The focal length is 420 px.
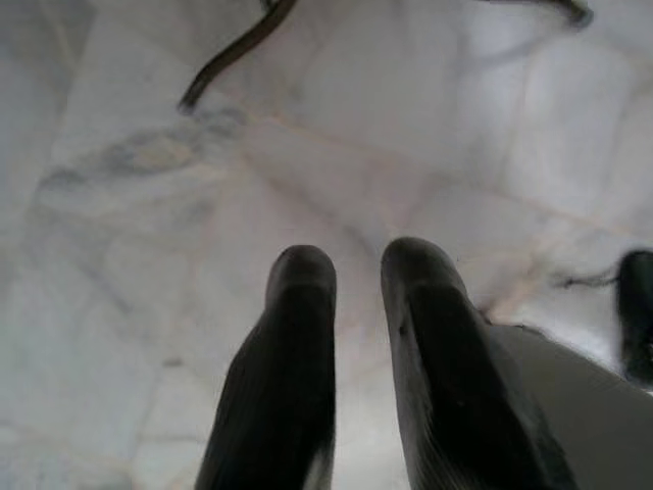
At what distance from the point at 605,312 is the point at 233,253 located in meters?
0.565

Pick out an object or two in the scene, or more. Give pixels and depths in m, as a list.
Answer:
- pale grey marbled floor tiles (154, 256): 0.680 m

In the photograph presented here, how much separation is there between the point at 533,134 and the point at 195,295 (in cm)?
57.3

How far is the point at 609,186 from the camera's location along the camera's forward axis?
597 mm

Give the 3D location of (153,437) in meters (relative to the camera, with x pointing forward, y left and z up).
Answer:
(0.682, 0.289, -0.320)

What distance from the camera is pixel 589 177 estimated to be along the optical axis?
60.0 cm

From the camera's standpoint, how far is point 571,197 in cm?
60.3

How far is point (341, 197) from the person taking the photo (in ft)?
2.098

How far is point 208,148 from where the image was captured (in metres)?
0.666

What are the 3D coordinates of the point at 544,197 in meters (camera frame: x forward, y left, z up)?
(0.607, -0.317, 0.067)

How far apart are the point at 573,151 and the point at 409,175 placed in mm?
238

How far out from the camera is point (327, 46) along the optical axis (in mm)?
639

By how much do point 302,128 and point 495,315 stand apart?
1.340ft

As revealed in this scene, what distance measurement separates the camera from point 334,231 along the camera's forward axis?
25.28 inches

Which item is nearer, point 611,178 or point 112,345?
point 611,178

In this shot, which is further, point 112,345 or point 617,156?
point 112,345

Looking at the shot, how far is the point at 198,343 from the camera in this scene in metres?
0.671
